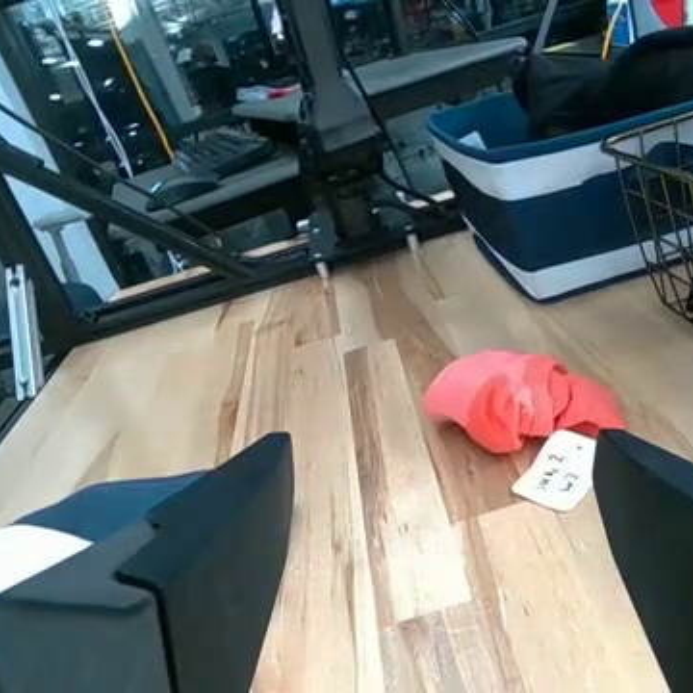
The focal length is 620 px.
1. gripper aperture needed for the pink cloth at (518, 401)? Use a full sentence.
The pink cloth at (518, 401) measures 5.1 cm across.
